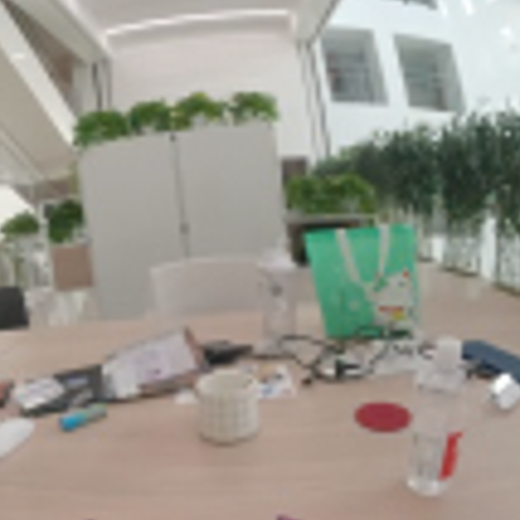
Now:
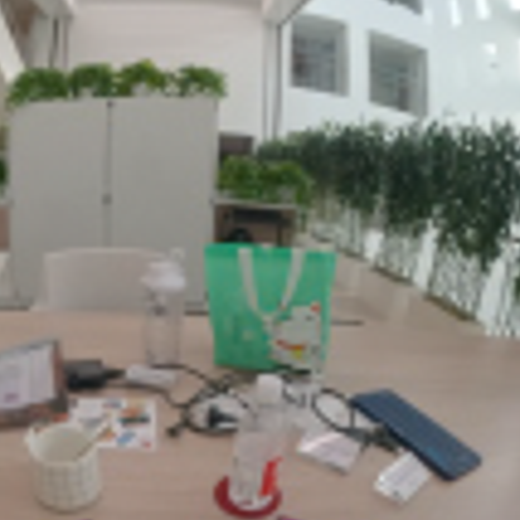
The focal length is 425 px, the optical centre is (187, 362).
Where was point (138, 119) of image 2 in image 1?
[201, 149]
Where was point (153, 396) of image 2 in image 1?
[281, 360]
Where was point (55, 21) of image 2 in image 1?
[94, 67]
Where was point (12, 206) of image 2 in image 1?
[92, 244]
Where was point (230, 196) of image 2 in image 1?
[300, 213]
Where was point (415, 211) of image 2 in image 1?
[471, 204]
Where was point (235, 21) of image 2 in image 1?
[268, 45]
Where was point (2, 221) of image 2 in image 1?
[84, 259]
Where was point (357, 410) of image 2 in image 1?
[455, 356]
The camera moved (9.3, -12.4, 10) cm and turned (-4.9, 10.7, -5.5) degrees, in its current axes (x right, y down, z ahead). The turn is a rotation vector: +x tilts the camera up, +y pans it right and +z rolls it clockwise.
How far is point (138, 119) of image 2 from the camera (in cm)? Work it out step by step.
Same point in image 1: (201, 149)
Lens distortion: too large to triangulate
Estimated depth ≈ 268.5 cm
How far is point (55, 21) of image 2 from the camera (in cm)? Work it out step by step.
Same point in image 1: (94, 67)
Lens distortion: too large to triangulate
Estimated depth ≈ 603.6 cm
